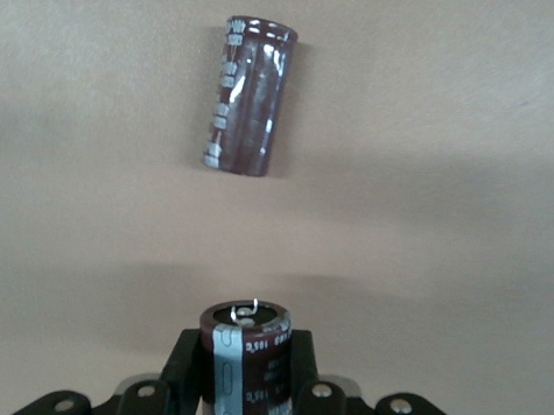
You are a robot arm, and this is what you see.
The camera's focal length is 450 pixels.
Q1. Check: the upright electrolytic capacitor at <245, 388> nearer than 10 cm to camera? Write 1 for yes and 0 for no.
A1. 0

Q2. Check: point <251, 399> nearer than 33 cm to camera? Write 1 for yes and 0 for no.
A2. 1

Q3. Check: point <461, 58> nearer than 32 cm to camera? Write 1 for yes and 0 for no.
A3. 1

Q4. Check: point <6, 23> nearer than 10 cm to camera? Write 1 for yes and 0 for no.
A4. 0

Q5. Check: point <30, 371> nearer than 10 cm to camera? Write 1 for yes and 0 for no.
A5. 0

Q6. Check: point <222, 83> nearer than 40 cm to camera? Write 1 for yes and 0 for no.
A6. 1

